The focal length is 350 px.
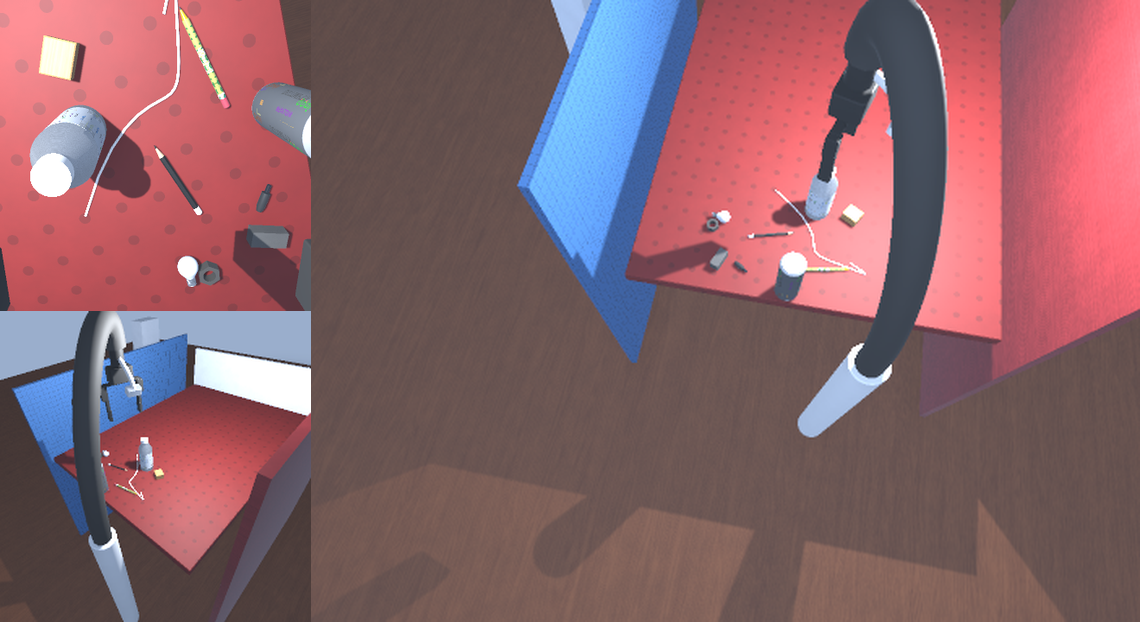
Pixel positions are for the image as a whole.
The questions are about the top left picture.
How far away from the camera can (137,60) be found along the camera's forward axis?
37.6cm

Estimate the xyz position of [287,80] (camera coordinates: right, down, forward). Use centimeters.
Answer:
(14.8, -8.4, 39.2)

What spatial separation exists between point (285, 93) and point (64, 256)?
327 mm

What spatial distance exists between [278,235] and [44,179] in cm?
30.3

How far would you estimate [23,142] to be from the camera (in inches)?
15.63

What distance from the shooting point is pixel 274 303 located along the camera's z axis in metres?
0.486

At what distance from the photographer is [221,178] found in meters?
0.424

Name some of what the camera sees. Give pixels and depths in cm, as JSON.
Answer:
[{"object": "pencil", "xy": [179, 182], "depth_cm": 41.5}, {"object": "block", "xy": [59, 57], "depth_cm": 34.9}, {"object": "plug", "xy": [264, 199], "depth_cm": 42.4}, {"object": "pen", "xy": [204, 59], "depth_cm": 37.2}, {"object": "bottle", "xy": [67, 150], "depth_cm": 27.1}, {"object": "bulb", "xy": [188, 269], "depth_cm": 43.2}]

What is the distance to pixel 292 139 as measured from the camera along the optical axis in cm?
29.8

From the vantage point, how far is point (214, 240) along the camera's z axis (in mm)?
450

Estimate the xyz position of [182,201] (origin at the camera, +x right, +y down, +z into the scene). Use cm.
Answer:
(3.3, 5.7, 43.1)

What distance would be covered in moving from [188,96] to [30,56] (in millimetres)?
177

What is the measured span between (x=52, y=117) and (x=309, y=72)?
1.025 metres

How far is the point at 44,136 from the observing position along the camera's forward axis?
0.925 feet

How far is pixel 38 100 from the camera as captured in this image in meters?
0.383
